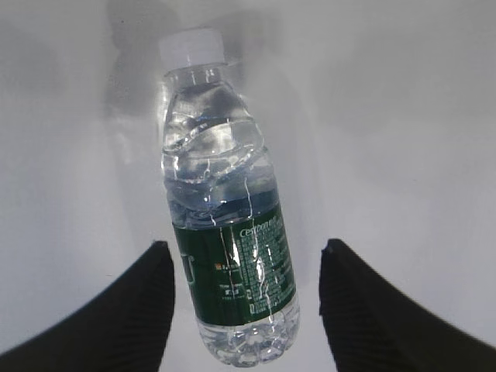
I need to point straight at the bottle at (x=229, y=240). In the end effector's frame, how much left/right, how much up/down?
Move the gripper 8 mm to the left and 35 mm down.
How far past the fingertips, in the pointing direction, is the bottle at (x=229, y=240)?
56 mm more.
